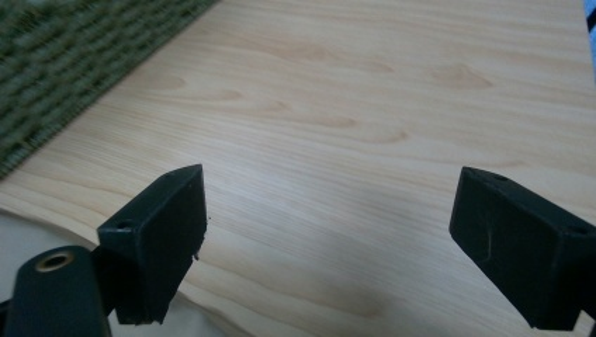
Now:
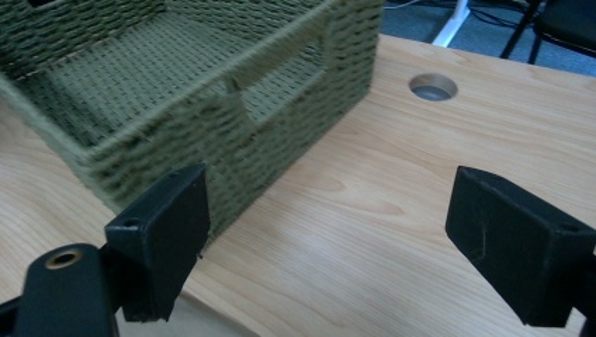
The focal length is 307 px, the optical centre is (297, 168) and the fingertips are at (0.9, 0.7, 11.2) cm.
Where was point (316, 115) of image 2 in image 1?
[146, 10]
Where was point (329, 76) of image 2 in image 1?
out of view
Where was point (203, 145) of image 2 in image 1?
out of view
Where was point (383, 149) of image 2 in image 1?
[231, 43]
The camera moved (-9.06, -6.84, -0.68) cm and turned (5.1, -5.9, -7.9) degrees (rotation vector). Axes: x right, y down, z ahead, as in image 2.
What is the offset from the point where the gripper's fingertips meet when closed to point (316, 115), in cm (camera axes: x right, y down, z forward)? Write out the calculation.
In image 1: (146, 10)
Lens distortion: small
Without the rotation = (146, 10) rotated by (-5.1, 5.9, 7.9) degrees = (208, 33)
Disparity in x = 208 - 316 = -108 px
Pixels from centre = 208 - 297 = -89 px
Depth = (focal length * move right - pixels from centre * move ahead) / disparity = (307 * (-9.06) - (-89) * (-0.68)) / (-108) = (-2781.42 - 60.52) / (-108) = -2841.94 / (-108) = 26.3 cm
Right of the camera = (x - centre x) * depth / focal length = (316 - 297) * 26.3 / 307 = 1.6 cm
Down from the camera = (y - centre y) * depth / focal length = (115 - 168) * 26.3 / 307 = -4.5 cm
From the fingertips = (right, down, depth) - fingertips = (1.6, -4.5, 26.3) - (0.9, 0.7, 11.2) = (0.7, -5.2, 15.1) cm
Would closing now pinch that exact spot? no
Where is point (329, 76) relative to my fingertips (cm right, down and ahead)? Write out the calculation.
In image 1: out of view, so can't triangulate
Depth: about 24.7 cm
Right of the camera = (x - centre x) * depth / focal length = (329 - 297) * 24.7 / 307 = 2.6 cm
Down from the camera = (y - centre y) * depth / focal length = (76 - 168) * 24.7 / 307 = -7.4 cm
From the fingertips = (right, down, depth) - fingertips = (2.6, -7.4, 24.7) - (0.9, 0.7, 11.2) = (1.7, -8.1, 13.5) cm
Would closing now pinch that exact spot? no
